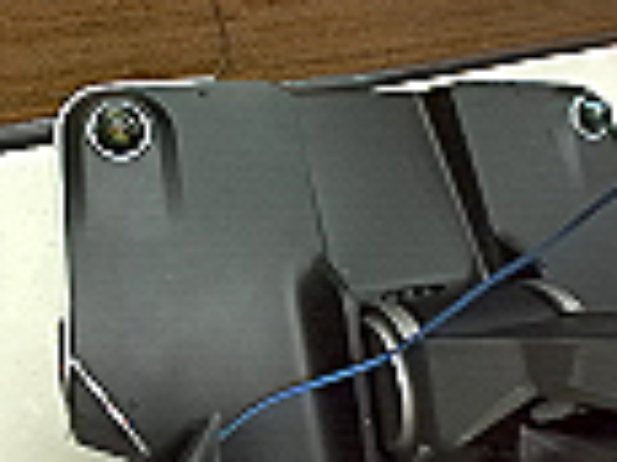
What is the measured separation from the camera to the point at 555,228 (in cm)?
54.8

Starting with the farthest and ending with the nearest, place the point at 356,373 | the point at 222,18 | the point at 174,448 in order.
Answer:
1. the point at 222,18
2. the point at 356,373
3. the point at 174,448

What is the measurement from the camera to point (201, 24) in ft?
2.51

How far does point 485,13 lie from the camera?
3.133 ft

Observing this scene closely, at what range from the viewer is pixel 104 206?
0.41 metres

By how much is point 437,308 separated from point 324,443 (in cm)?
14.2

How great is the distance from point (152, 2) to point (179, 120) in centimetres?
39.3

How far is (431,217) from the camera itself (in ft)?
1.74

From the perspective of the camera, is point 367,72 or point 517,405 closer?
point 517,405

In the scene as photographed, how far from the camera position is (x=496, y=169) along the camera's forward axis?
54.4 cm

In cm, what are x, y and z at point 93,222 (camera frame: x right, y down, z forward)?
(-18.1, -0.7, 40.4)

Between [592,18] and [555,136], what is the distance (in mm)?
652

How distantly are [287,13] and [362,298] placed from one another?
0.56m

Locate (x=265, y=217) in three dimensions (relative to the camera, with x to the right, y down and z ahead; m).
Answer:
(-0.040, -0.012, 0.446)

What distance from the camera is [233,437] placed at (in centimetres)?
38.3

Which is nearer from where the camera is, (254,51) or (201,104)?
(201,104)

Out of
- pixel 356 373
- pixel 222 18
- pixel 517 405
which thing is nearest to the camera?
pixel 517 405

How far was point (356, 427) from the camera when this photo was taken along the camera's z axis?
0.39m

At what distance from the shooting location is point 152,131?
435 mm

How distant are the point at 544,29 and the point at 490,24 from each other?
12.9 cm

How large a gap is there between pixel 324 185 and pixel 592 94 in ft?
1.18

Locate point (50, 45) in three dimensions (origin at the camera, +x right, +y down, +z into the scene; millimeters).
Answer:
(-368, -264, 680)

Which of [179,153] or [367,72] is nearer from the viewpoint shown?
[179,153]
